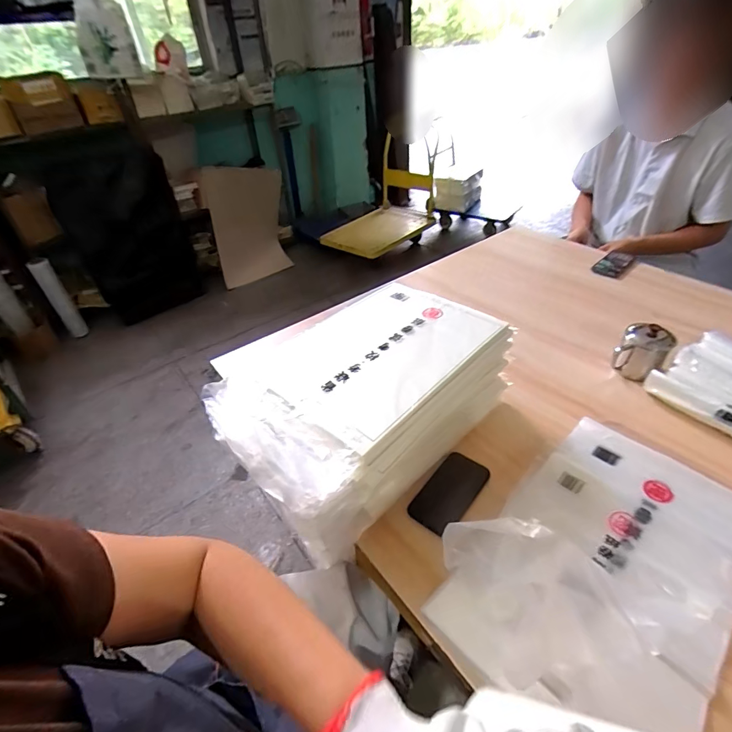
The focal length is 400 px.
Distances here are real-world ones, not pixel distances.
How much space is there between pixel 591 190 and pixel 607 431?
1.204 m

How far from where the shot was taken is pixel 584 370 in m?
0.898

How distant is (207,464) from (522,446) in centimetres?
146.2

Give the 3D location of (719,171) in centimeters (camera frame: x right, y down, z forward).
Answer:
(107.8, -59.3, 123.2)

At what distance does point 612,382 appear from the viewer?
0.864 metres

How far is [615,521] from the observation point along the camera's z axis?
2.015 feet

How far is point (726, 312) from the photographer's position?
98.4 centimetres

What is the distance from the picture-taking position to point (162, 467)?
179.1 cm

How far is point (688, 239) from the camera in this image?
1374 millimetres

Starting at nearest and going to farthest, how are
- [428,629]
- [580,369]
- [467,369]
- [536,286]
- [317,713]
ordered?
[317,713] → [428,629] → [467,369] → [580,369] → [536,286]

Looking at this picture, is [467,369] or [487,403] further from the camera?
[487,403]

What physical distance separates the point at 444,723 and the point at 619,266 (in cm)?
130.5

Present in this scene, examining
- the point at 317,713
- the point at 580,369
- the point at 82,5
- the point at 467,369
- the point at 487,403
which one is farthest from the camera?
the point at 82,5

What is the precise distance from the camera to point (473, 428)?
771 millimetres

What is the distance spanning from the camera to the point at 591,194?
1554 mm

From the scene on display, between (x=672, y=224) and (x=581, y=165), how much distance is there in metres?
0.412

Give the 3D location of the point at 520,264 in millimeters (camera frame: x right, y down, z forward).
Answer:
(473, -311, 1240)

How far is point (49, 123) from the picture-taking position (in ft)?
6.700

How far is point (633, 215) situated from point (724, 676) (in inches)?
56.28

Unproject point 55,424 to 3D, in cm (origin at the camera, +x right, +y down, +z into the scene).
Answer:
(-147.4, 27.6, 191.7)

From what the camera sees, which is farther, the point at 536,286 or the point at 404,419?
the point at 536,286

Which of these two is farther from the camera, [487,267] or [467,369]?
[487,267]

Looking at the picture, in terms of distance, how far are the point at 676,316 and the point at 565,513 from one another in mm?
700
